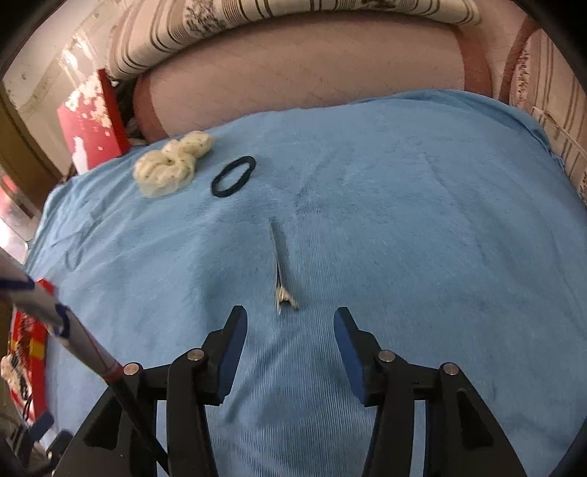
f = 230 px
Measured from the camera, the farther of the hair clip at pixel 280,271 and the scrunchie at pixel 172,165 is the scrunchie.
The camera sees the bolster at pixel 315,62 at a depth of 0.274 meters.
Along the camera's viewing axis, the point at 136,275 is 0.194 meters out.
Between the point at 436,340 and the point at 393,232, the object deeper in the scene is the point at 393,232.
The camera sees the point at 275,275 at a depth of 0.166 meters.
The camera's distance to the point at 295,372 comes out to 0.128 meters.
From the viewpoint of this photo, the point at 448,358 is 0.107 meters away.
